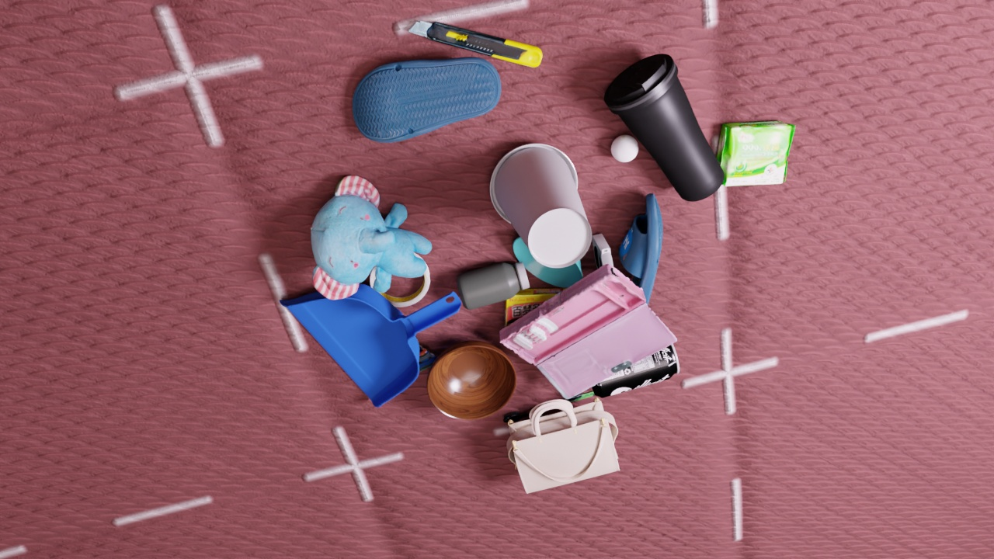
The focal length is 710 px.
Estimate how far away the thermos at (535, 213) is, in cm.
98.7
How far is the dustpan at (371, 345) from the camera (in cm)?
111.9
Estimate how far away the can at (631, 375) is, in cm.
121.5
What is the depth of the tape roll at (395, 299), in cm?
112.3
